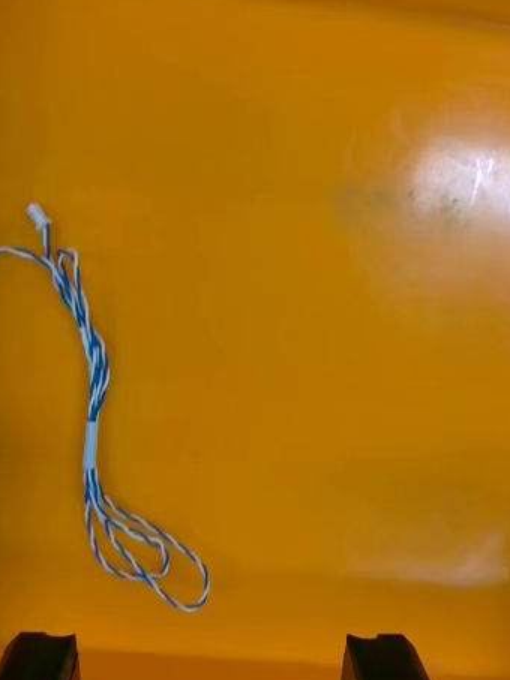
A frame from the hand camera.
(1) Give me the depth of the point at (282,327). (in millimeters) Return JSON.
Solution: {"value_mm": 227}
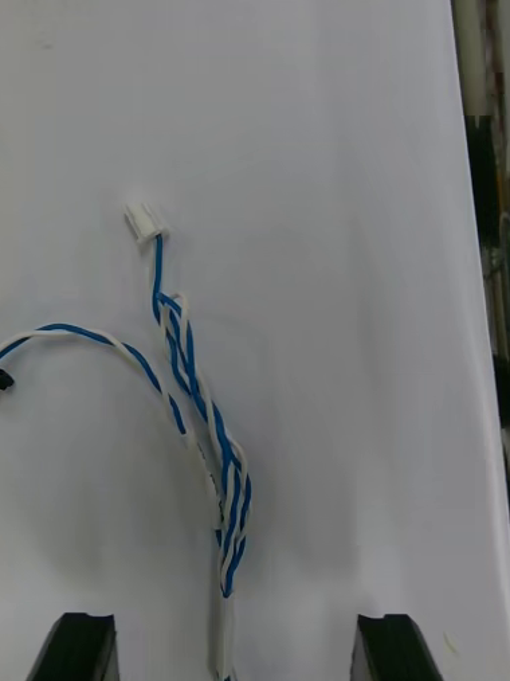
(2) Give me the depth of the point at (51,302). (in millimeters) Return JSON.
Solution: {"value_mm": 104}
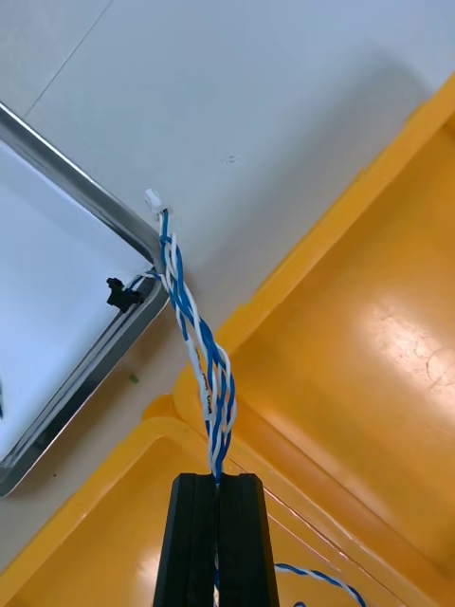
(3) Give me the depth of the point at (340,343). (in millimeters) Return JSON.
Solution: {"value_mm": 306}
